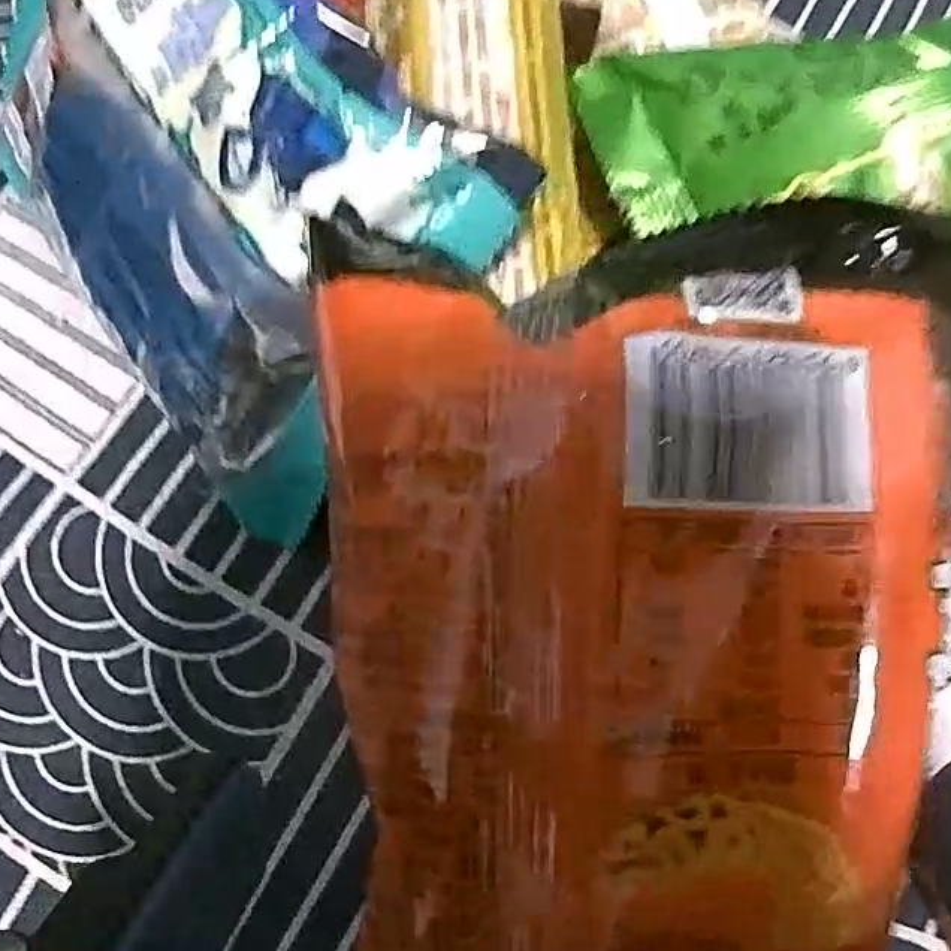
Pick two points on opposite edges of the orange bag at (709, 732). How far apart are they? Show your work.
Actual size ≈ 7.5 cm
Edge pixels: (350, 721), (927, 740)
Size in the image = √((927 - 350)² + (740 - 721)²) = 577 px
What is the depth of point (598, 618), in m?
0.108
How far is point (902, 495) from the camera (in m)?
0.112
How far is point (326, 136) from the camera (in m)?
0.138
